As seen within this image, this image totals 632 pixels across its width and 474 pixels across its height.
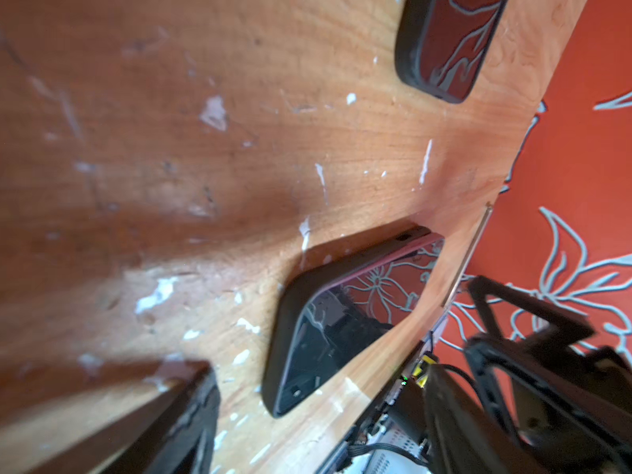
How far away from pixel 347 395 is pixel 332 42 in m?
0.260

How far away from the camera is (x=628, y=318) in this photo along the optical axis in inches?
17.58

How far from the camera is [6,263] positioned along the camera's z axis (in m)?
0.046

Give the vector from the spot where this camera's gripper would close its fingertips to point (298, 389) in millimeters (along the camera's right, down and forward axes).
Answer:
(-8, 20, 33)

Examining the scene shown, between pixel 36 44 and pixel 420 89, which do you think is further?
pixel 420 89

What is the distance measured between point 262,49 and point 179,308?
0.067m

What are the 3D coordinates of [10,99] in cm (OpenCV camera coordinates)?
(-4.5, -1.9, 3.9)

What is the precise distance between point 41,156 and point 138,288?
3.2 cm

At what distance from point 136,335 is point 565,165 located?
62.8 cm

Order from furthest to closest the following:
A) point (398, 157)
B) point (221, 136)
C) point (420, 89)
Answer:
point (398, 157)
point (420, 89)
point (221, 136)

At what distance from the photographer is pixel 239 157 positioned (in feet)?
0.229

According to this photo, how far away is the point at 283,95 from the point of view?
7.1 centimetres

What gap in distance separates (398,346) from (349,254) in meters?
0.248

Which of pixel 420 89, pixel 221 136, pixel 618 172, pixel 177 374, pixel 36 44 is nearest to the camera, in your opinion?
pixel 36 44

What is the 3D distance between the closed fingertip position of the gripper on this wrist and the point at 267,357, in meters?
0.033

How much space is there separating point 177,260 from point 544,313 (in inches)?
9.37

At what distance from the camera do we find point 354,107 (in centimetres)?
9.5

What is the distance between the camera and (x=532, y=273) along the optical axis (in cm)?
52.4

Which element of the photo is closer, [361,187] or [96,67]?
[96,67]

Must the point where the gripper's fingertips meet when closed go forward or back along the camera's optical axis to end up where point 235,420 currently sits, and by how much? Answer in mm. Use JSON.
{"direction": "forward", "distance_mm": 27}

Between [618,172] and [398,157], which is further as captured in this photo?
[618,172]

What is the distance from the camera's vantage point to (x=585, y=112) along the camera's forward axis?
0.422 meters

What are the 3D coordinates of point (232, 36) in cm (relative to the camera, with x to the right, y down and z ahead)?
(-1.8, -4.1, 5.6)

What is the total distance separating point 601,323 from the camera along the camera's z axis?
1.548ft

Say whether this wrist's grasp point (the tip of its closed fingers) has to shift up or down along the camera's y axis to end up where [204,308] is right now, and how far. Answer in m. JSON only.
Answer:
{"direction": "up", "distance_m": 0.027}

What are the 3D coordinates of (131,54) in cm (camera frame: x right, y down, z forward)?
(-3.3, -3.0, 4.6)

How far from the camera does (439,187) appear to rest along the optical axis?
0.203 metres
